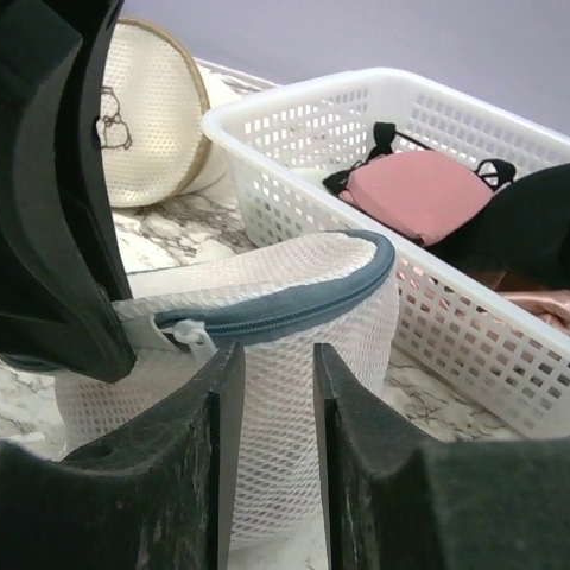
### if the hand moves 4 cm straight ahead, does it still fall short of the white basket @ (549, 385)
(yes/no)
yes

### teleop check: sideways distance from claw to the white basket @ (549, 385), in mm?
Around 141 mm to the right.

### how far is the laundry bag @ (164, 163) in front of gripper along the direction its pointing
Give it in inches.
10.8 in from the fingertips.

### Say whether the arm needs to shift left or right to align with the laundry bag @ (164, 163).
Easy: left.

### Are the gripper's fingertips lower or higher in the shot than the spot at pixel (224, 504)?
In the shot, the gripper's fingertips appear higher than the spot at pixel (224, 504).

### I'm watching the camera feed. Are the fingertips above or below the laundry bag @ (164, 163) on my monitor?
In the photo, the fingertips are below the laundry bag @ (164, 163).

